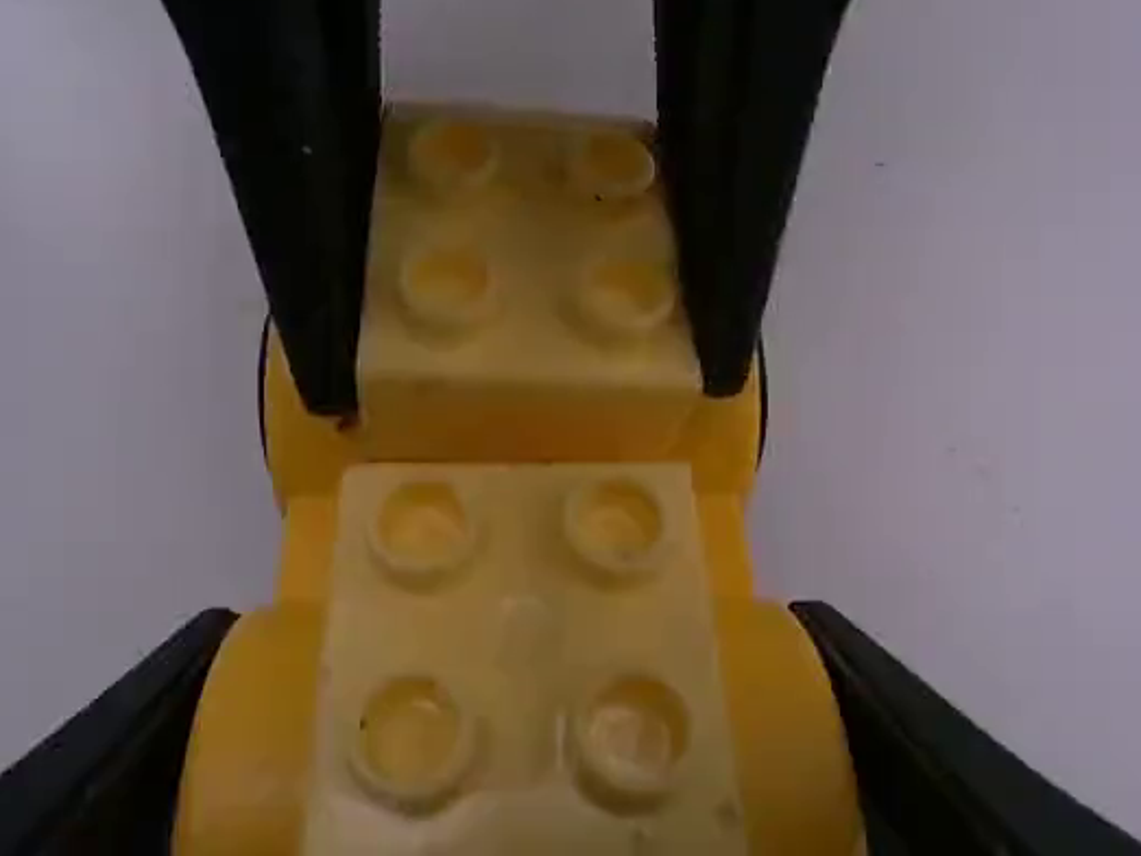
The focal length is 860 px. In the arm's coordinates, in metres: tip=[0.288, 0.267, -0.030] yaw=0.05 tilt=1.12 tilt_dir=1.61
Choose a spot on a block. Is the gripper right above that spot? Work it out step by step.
Block: at (524, 702)
Where the gripper would land: (525, 656)
Offset right in the image ≈ -0.001 m
Offset up in the image ≈ -0.013 m
Image right, in the arm's axes = (cos(yaw), sin(yaw)) = (cos(0.05), sin(0.05)) = (0.999, 0.050)
Image up, in the arm's axes = (-sin(yaw), cos(yaw)) = (-0.050, 0.999)
Move = offset right × image right + offset up × image up = -0.001 × (0.999, 0.050) + (-0.013) × (-0.050, 0.999) = (0.000, -0.013) m
Goal = tip + move = (0.288, 0.267) + (0.000, -0.013) = (0.288, 0.254) m
Length of the move = √(0.000² + (-0.013)²) = 0.013 m
Lined up (within 0.02 m)? 0.013 < 0.02, so yes
